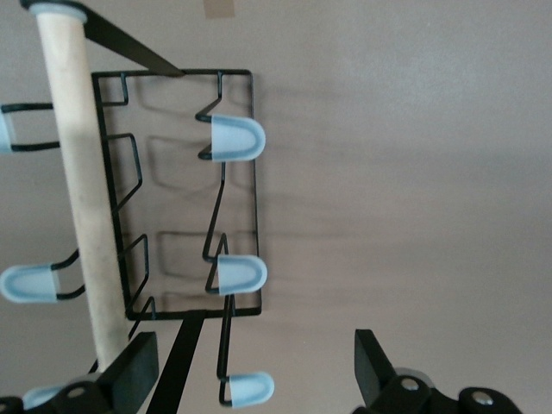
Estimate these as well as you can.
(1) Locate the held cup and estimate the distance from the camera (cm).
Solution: Not visible
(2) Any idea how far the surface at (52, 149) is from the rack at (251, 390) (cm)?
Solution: 25.7
